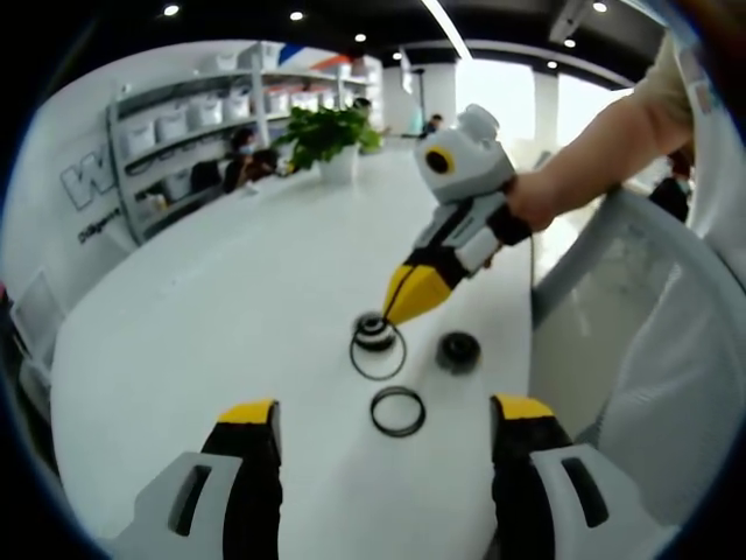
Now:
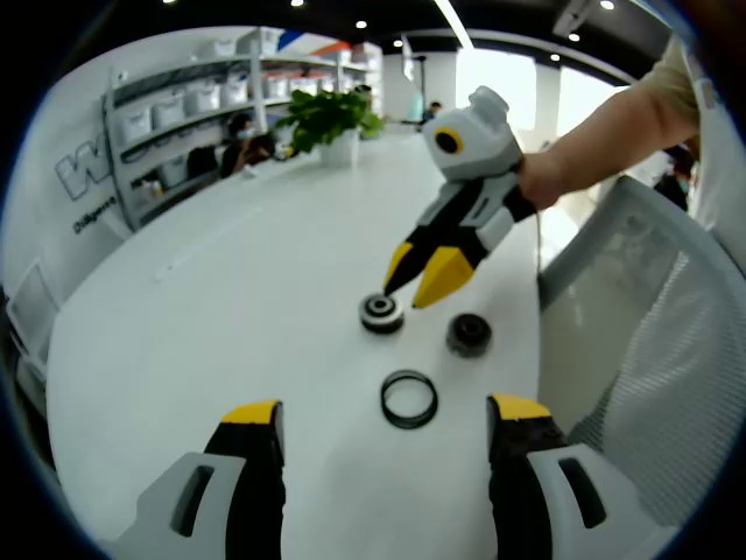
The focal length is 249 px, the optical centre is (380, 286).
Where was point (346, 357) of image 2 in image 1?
[340, 373]
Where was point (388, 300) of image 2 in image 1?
[380, 319]
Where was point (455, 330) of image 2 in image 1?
[443, 348]
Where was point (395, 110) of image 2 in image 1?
[396, 123]
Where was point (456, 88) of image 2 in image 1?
[456, 100]
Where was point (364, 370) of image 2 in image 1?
[356, 385]
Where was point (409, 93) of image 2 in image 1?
[409, 106]
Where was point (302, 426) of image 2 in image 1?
[297, 437]
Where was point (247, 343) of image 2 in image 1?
[247, 359]
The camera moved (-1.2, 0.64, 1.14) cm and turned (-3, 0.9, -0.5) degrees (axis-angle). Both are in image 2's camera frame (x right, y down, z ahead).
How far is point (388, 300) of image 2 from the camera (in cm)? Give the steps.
In image 1: (380, 319)
Lens distortion: small
Without the rotation = (380, 319) rotated by (3, -0.9, 0.5) degrees = (376, 306)
Disparity in x = 376 - 388 = -12 px
Pixels from centre = 376 - 380 = -4 px
Depth = (focal length * move right - pixels from centre * move ahead) / disparity = (249 * (-1.2) - (-4) * 1.14) / (-12) = (-298.8 - (-4.56)) / (-12) = -294.24 / (-12) = 24.5 cm
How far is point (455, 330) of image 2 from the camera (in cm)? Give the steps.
In image 1: (443, 348)
Lens distortion: small
Without the rotation = (443, 348) rotated by (3, -0.9, 0.5) degrees = (438, 335)
Disparity in x = 438 - 455 = -17 px
Pixels from centre = 438 - 380 = 58 px
Depth = (focal length * move right - pixels from centre * move ahead) / disparity = (249 * (-1.2) - 58 * 1.14) / (-17) = (-298.8 - 66.12) / (-17) = -364.92 / (-17) = 21.5 cm
